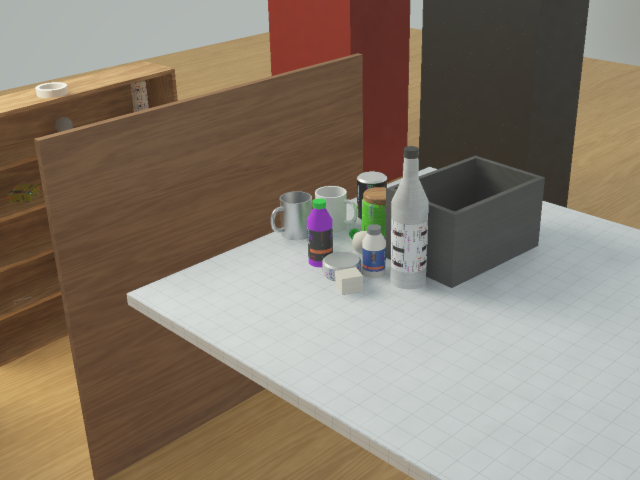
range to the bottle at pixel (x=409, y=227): 5.7 ft
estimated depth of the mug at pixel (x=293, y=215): 6.6 ft
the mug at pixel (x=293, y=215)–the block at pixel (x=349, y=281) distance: 1.0 ft
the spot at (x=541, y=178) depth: 6.2 ft
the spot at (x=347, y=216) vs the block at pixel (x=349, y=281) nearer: the block at pixel (x=349, y=281)
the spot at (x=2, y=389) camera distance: 8.8 ft
